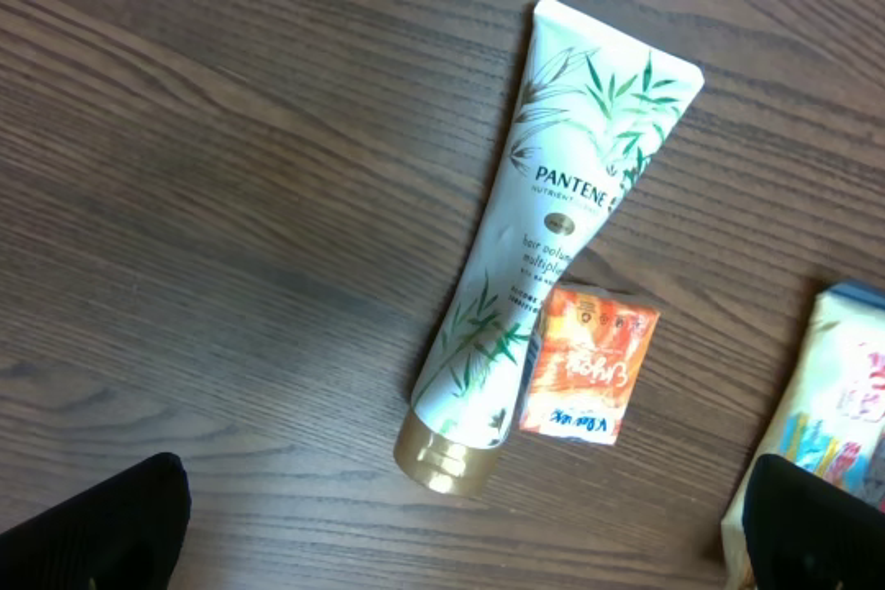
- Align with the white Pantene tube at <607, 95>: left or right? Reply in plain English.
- With the gripper as reference, the white Pantene tube at <607, 95> sits to the right.
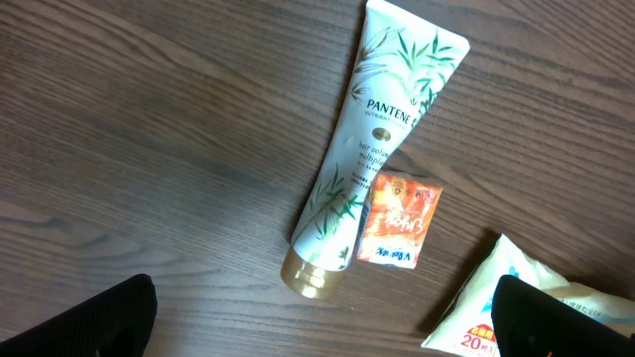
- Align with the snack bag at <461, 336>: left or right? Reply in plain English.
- With the gripper as reference, the snack bag at <461, 336> sits to the right.
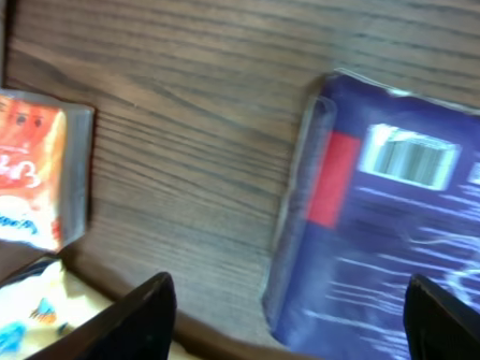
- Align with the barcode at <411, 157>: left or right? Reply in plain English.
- With the gripper as reference, the barcode at <411, 157> sits to the right.
